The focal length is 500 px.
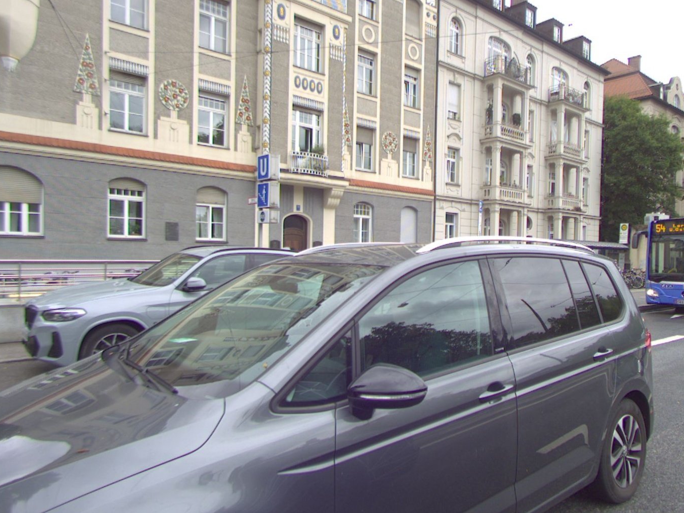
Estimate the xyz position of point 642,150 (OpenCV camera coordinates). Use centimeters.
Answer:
(2703, -912, 4332)

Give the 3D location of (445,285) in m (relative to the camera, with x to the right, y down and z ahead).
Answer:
(0.57, 0.15, 2.70)

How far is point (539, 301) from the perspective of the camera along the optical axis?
341 centimetres

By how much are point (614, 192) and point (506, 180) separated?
84.2 ft

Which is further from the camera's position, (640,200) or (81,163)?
(640,200)

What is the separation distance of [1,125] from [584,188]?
35.3 metres

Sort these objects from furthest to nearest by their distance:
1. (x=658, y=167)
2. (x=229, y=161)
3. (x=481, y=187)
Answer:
(x=658, y=167), (x=481, y=187), (x=229, y=161)

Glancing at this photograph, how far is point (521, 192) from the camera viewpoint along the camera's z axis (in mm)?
31856

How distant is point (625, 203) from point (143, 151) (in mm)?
38356

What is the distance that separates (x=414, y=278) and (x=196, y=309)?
148cm

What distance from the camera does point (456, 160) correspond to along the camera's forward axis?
30.1m

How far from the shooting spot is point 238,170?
21.2m

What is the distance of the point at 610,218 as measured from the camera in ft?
139

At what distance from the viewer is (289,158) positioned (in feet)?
71.8

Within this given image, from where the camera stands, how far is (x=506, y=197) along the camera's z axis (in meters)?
30.7

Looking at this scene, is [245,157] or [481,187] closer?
[245,157]

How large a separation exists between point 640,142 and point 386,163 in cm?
2495

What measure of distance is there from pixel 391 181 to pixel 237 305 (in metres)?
24.1

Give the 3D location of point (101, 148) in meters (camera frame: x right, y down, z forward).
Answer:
(-8.37, -3.63, 18.15)

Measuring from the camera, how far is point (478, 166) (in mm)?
30865

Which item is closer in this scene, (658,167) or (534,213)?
(534,213)

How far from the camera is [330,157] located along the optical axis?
23242 millimetres

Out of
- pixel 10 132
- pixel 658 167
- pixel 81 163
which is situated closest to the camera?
pixel 10 132
